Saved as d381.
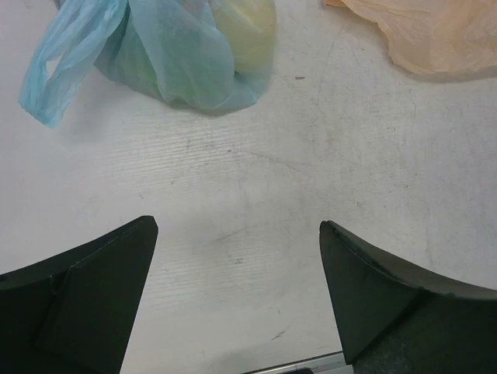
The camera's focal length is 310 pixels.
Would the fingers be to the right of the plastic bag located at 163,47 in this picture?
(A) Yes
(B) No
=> A
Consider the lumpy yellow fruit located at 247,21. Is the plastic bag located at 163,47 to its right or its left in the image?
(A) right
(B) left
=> B
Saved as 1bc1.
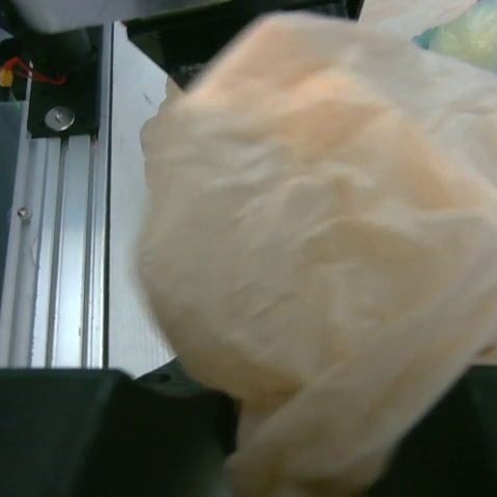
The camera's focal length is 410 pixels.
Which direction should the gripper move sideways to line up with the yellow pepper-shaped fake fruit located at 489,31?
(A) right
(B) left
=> A
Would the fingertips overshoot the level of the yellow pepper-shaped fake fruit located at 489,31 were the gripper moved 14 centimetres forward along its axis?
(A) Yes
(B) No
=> B
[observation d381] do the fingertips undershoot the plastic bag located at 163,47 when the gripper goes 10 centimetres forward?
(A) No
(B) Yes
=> B
